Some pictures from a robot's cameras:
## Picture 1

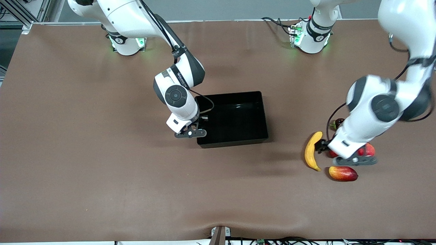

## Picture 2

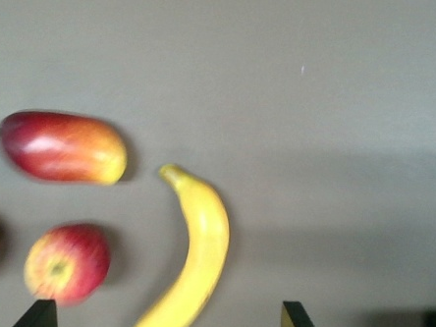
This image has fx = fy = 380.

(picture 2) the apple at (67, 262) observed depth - 32 centimetres
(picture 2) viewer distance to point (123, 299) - 38 centimetres
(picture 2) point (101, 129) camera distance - 34 centimetres
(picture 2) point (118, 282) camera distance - 38 centimetres
